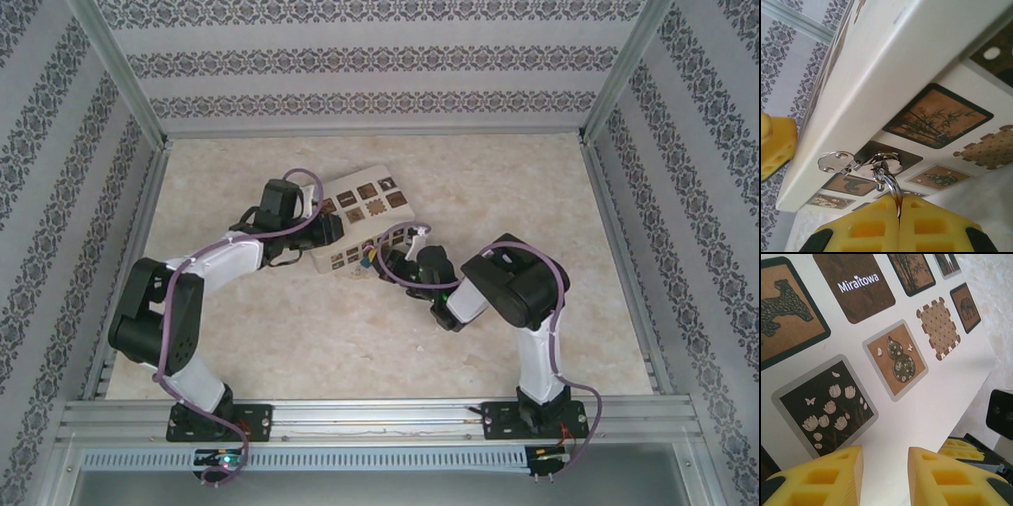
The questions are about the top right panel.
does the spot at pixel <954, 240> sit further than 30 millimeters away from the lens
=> Yes
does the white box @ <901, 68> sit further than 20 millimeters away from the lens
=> Yes
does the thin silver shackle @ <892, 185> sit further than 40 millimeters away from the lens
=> Yes
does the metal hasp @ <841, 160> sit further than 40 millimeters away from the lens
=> Yes
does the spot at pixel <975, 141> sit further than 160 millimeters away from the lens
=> No
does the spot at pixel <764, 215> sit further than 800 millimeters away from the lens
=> No
